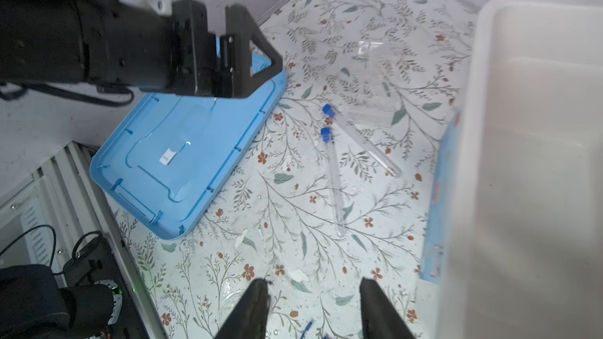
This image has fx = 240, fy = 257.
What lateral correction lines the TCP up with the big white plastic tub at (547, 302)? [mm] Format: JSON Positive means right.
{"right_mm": 273}
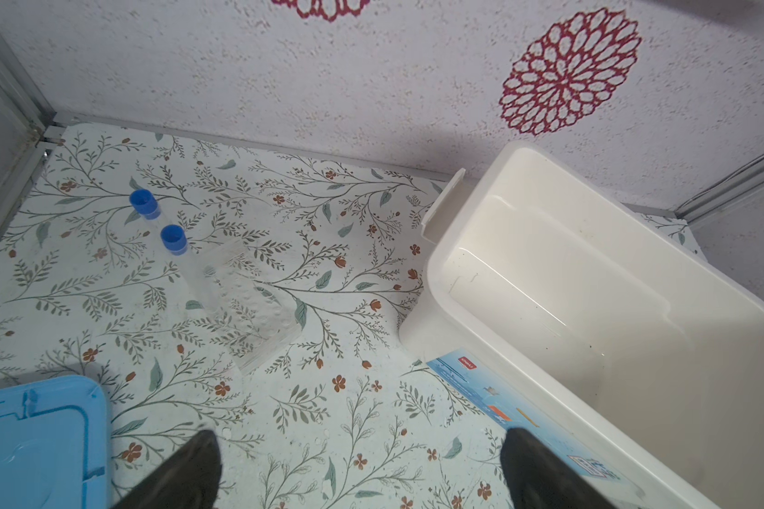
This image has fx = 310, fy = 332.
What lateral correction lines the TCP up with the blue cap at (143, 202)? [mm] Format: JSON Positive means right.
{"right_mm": -163}
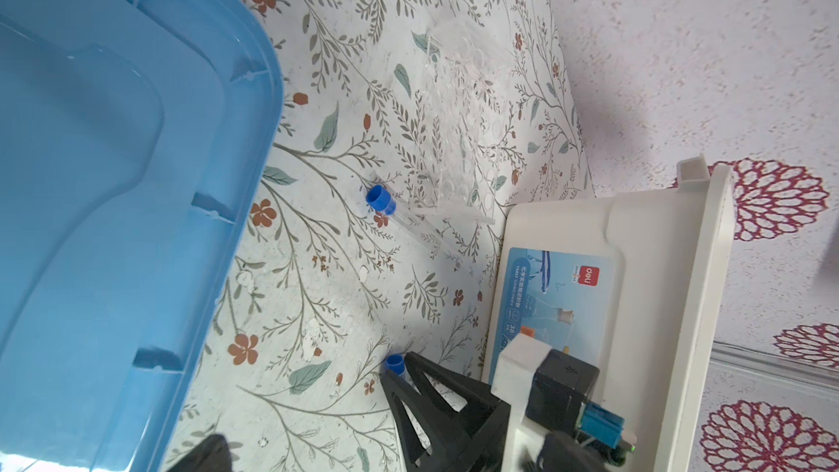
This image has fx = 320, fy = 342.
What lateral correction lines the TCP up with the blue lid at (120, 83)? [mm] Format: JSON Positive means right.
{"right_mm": -112}
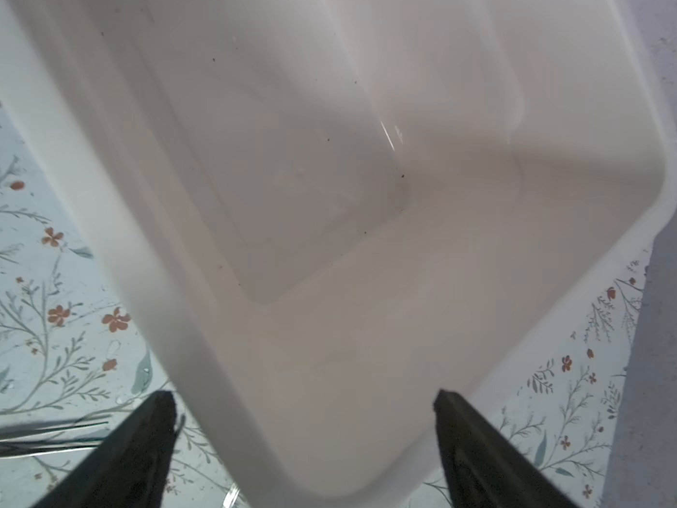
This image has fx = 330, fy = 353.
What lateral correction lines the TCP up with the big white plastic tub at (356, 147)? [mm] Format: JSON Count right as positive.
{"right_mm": 48}
